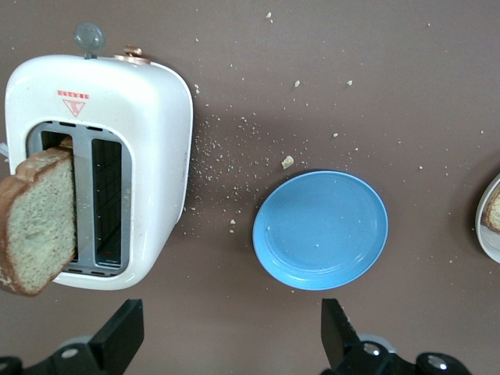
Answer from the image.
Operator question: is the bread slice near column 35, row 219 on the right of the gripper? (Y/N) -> N
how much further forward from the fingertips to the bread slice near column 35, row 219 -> 6.8 cm
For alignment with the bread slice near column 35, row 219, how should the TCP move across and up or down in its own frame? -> left by 15.5 cm; up by 3.4 cm
